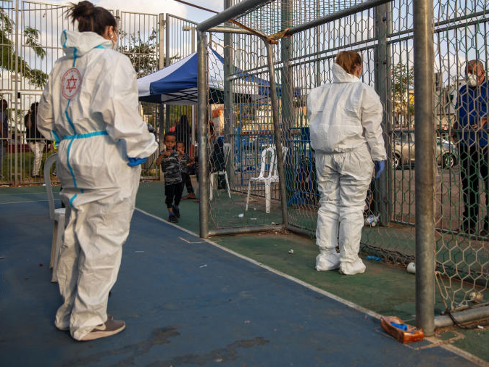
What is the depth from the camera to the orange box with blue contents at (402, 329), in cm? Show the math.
Edge pixels: (380, 318), (423, 339)
Physical size across the view ≈ 27.7 cm
Apparent size = sqrt((423 - 380)^2 + (339 - 318)^2) = 48 px
Focal length ≈ 510 px
Depth = focal length * physical size / apparent size = 510 * 27.7 / 48 = 294.3 cm
